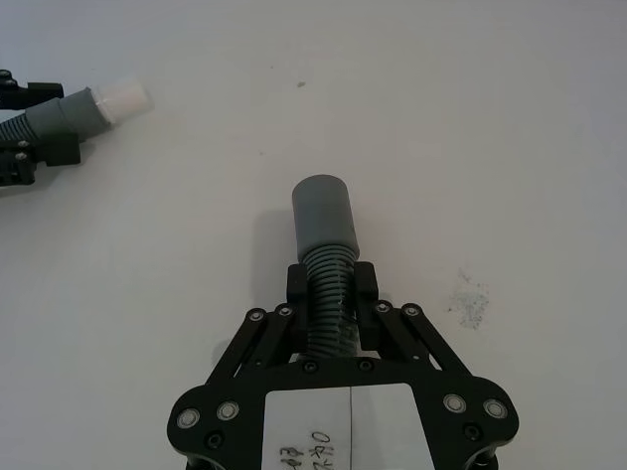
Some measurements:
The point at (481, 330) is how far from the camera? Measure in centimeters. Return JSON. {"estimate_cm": 16.2}
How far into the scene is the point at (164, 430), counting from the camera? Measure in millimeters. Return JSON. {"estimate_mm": 151}
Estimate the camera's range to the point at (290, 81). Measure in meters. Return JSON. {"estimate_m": 0.238}
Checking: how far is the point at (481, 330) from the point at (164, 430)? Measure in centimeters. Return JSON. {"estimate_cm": 13.3}
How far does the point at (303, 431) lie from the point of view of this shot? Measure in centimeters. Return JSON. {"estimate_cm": 9.7}
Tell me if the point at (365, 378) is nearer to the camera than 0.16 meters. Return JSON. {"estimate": true}
